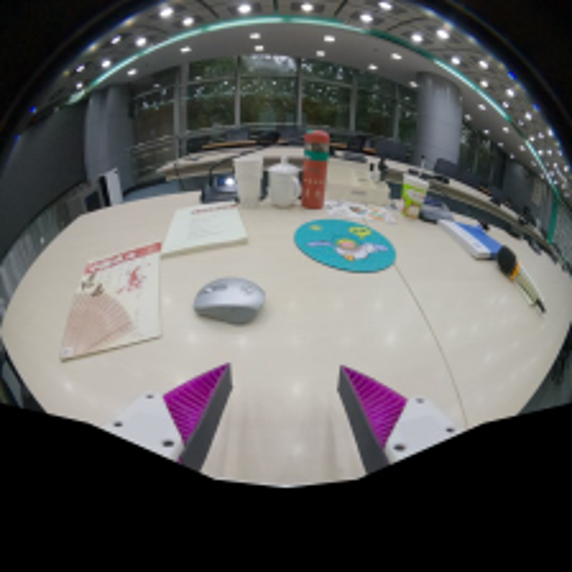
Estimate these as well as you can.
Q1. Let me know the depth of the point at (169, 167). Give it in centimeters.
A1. 151.8 cm

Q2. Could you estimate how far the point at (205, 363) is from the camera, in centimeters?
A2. 23.4 cm

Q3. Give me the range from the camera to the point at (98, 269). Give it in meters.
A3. 0.362 m

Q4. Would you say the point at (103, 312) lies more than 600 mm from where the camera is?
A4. No

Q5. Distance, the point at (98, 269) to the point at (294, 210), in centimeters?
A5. 52.7 cm

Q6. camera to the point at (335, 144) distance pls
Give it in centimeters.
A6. 323.0 cm

